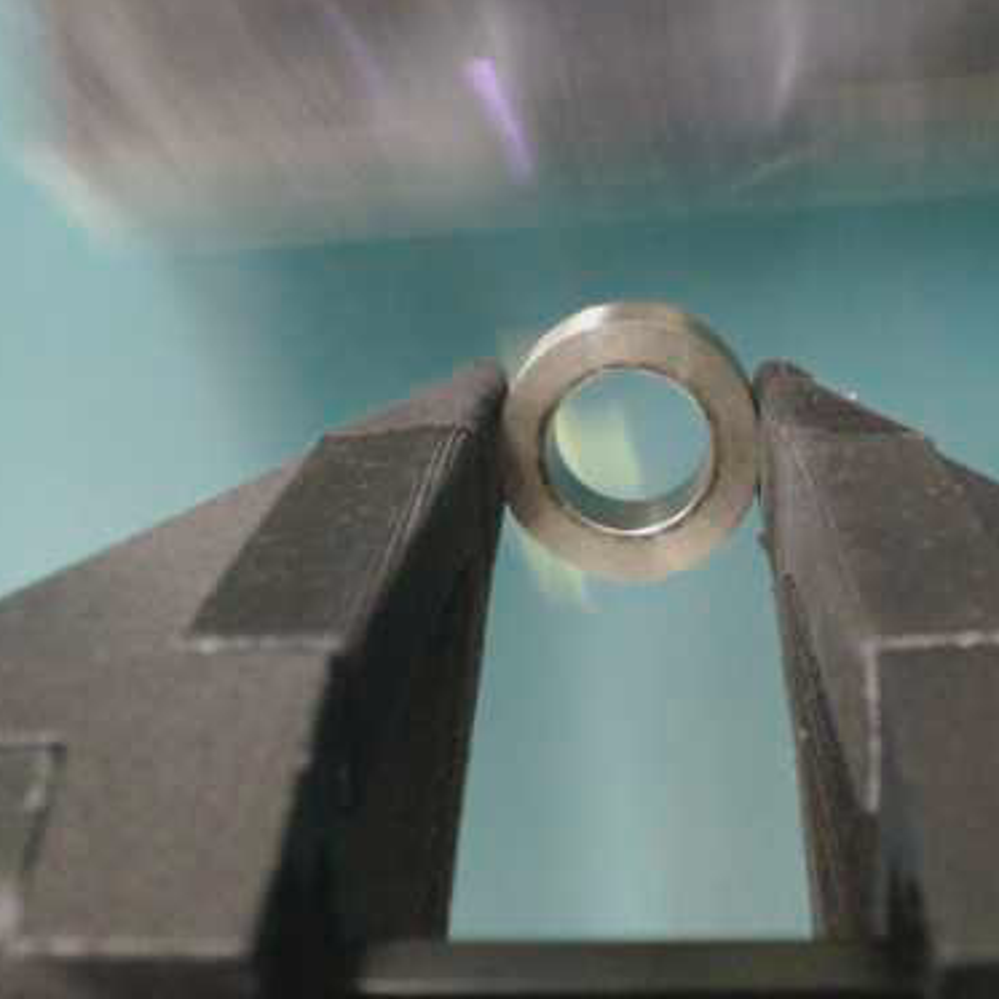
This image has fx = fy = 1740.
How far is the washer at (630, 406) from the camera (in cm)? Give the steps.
Actual size ≈ 2.6 cm
Edges: (630, 303), (630, 579)
Size in pixels = 579 - 303 = 276 px
Distance from the camera = focal length * actual size / size in pixels = 1740 * 2.6 / 276 = 16.4 cm
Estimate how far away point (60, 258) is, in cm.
21.7
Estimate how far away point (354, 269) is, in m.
0.218
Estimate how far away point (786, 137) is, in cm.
19.1
